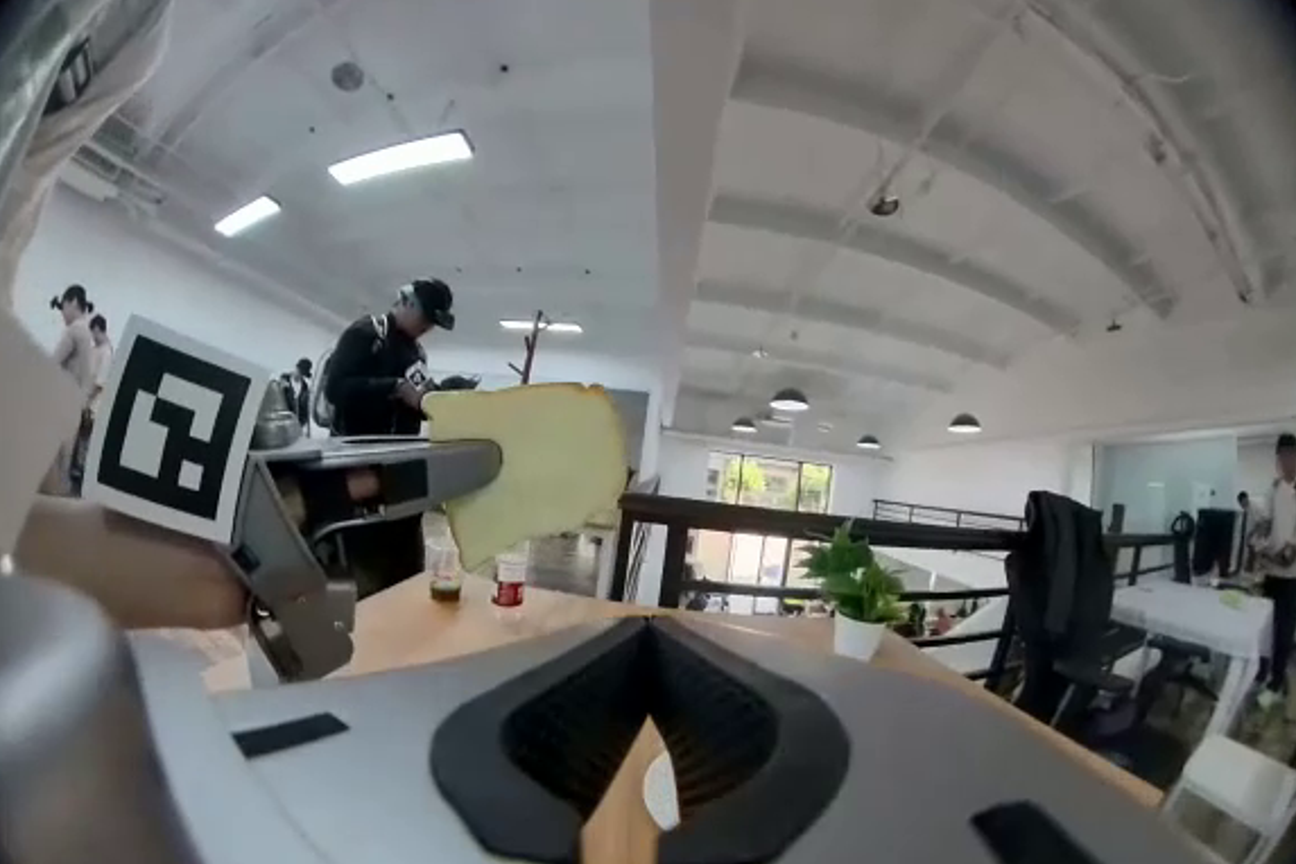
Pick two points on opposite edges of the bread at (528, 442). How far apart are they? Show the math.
Physical span ≈ 9.5 cm
Opposite edges: (520, 386), (544, 536)
Span in the image = √((544 - 520)² + (536 - 386)²) = 152 px
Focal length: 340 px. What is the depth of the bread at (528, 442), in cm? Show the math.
Distance = focal length · physical span / span in the image = 340 · 9.5 / 152 = 21.2 cm
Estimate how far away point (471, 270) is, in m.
4.54
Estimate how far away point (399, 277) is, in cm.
464.3
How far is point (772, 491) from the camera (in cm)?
727.7
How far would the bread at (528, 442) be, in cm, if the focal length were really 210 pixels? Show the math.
Distance = focal length · physical span / span in the image = 210 · 9.5 / 152 = 13.1 cm
